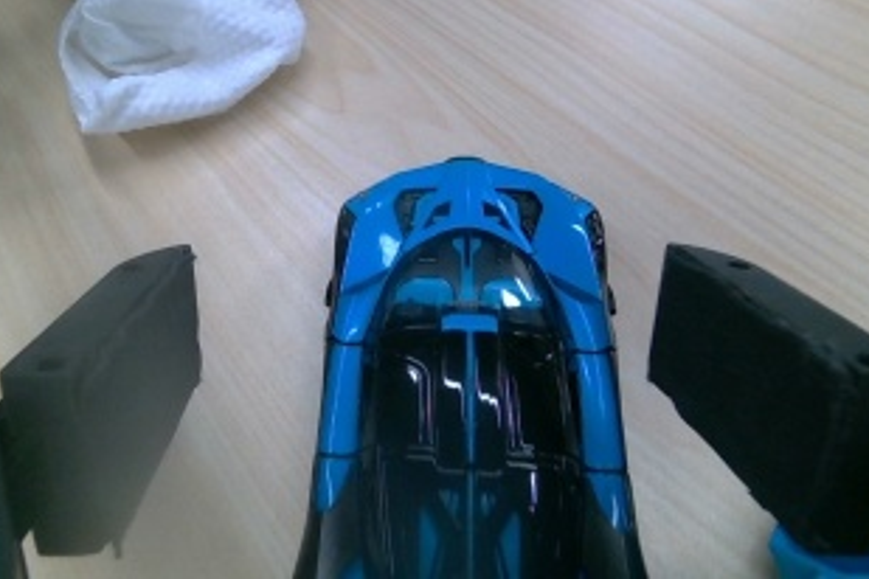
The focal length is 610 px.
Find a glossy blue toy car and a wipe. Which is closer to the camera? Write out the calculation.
Glossy blue toy car: at (471, 487), depth ≈ 11.0 cm
Wipe: at (181, 32), depth ≈ 20.9 cm
Comparison: 11.0 < 20.9
Closer to the camera: glossy blue toy car
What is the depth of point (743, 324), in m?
0.076
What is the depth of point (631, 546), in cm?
10.9
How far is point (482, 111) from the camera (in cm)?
20.8
